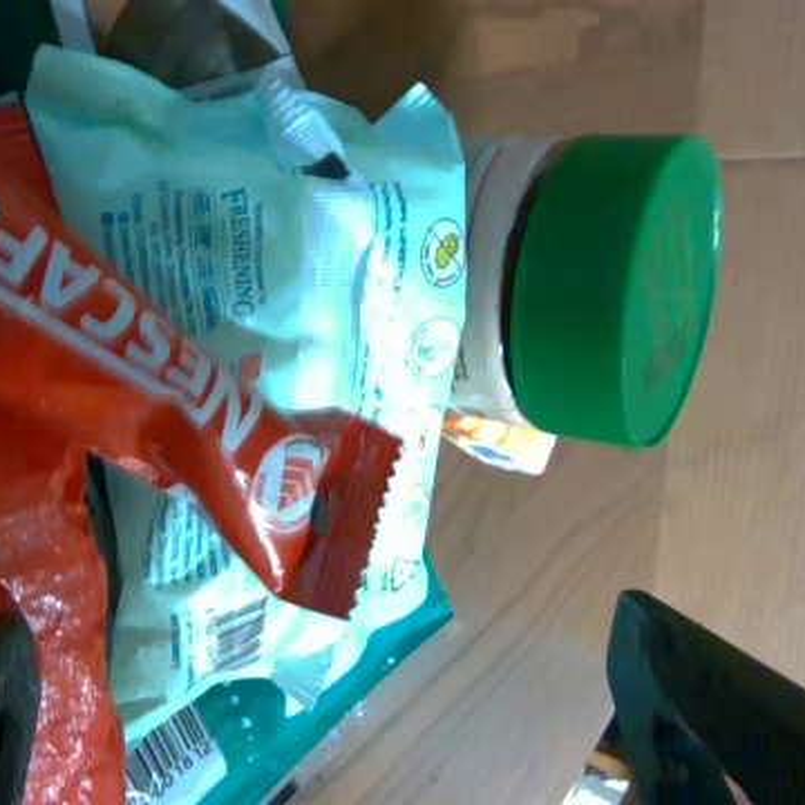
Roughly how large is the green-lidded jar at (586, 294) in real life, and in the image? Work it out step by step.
Real span ≈ 6.3 cm
Edge pixels: (576, 438), (598, 134)
Span in pixels = √((598 − 576)² + (438 − 134)²) = 305 px
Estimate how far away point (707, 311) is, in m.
0.173
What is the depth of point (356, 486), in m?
0.116
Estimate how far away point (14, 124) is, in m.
0.100
